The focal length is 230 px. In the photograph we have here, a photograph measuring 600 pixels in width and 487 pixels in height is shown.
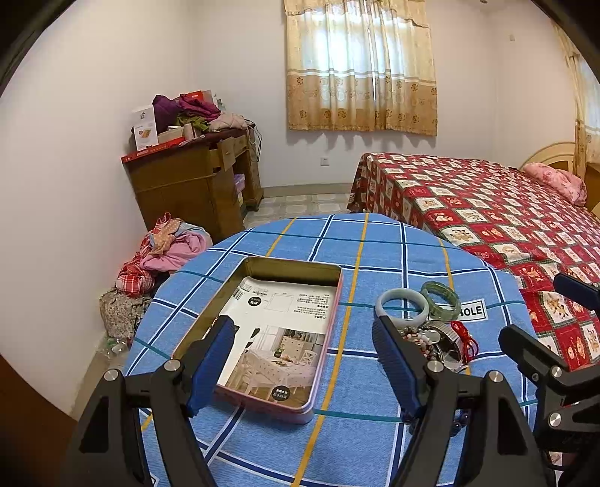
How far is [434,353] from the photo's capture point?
0.700 feet

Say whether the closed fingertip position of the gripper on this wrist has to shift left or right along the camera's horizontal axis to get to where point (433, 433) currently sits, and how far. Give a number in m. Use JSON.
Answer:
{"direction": "right", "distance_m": 0.035}

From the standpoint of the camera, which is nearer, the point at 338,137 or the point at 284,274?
the point at 284,274

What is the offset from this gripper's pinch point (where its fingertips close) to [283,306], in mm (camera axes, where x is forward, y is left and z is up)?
(183, 26, -33)

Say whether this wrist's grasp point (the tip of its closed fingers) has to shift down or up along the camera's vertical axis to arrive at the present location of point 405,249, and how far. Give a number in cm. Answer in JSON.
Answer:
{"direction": "up", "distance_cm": 5.1}

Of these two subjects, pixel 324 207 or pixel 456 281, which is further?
pixel 324 207

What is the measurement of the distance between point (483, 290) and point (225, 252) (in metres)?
0.448

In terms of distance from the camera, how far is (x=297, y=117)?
185.0 centimetres

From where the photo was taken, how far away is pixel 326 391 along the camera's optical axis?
21.0cm

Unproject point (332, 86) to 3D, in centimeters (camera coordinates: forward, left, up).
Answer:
(165.4, -26.6, 156.0)

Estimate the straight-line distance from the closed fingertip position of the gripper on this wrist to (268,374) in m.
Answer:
0.139

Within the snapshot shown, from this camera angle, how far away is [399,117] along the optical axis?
1.755 meters

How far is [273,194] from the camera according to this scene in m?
2.365

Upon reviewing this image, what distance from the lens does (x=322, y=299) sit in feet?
1.040

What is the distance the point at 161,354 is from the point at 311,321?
0.668 ft

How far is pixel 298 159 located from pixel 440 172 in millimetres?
1539

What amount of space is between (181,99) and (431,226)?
1700 millimetres

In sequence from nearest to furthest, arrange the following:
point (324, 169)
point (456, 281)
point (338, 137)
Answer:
point (456, 281) → point (338, 137) → point (324, 169)

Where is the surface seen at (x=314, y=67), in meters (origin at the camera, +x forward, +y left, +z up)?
(1.559, -0.103, 1.724)

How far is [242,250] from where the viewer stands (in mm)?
423

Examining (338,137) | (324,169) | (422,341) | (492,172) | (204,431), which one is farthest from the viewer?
(324,169)

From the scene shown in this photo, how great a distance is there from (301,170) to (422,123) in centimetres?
135.5

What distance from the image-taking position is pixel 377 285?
0.332 metres

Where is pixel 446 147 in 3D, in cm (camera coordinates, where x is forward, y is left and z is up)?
(192.0, -154.3, 119.9)

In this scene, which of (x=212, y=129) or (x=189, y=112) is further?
(x=212, y=129)

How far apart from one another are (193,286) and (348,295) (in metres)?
0.244

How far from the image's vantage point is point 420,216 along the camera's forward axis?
0.616 metres
